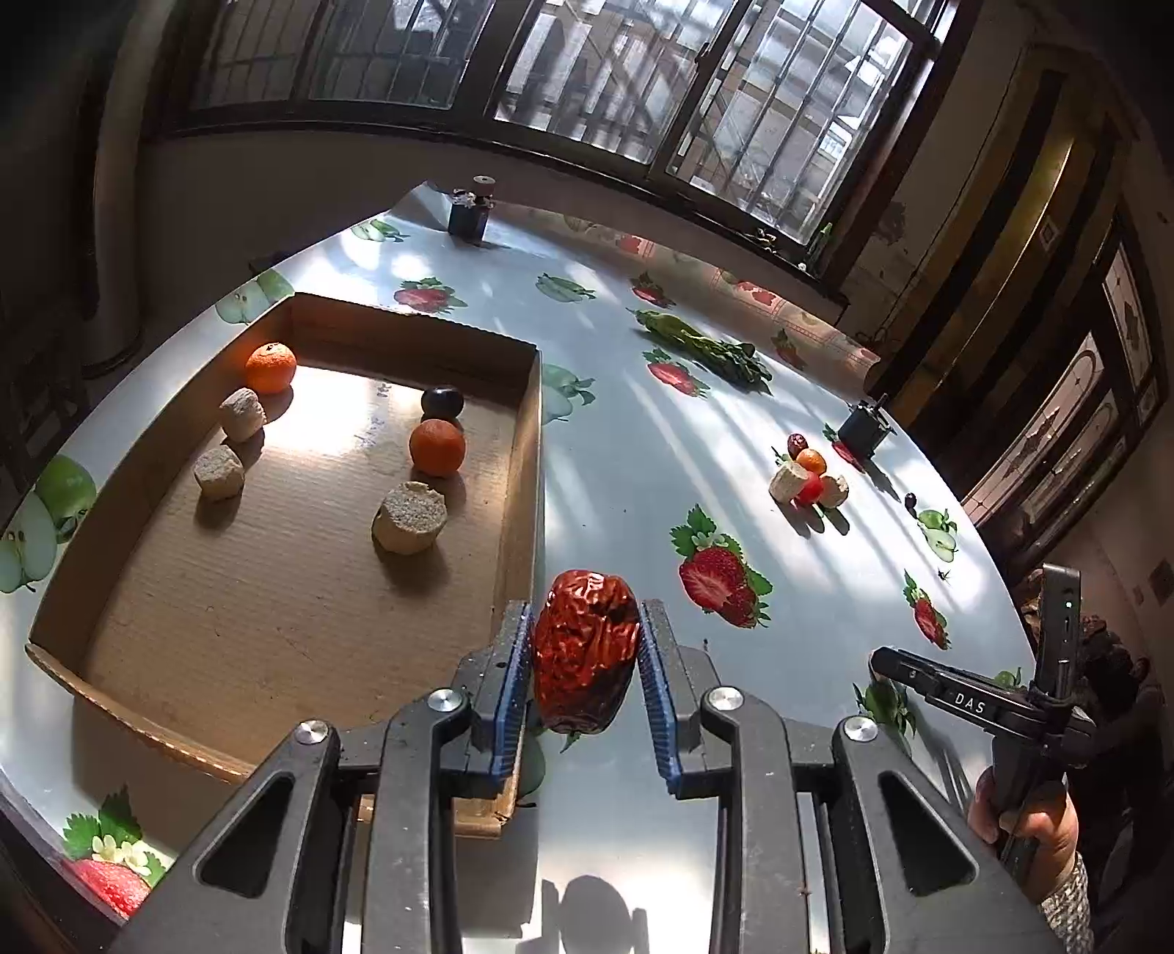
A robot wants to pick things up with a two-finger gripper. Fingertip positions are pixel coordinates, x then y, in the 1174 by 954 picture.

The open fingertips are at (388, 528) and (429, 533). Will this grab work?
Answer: No

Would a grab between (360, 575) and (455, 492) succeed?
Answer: Yes

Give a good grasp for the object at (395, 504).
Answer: [[353, 523], [464, 537]]

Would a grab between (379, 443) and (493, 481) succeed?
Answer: Yes

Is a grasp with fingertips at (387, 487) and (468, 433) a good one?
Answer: Yes

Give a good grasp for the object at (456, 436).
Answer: [[387, 447], [484, 475]]

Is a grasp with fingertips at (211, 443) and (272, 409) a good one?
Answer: Yes

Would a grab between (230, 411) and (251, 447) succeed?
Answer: Yes

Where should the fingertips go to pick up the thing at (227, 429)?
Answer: [[206, 437], [281, 417]]

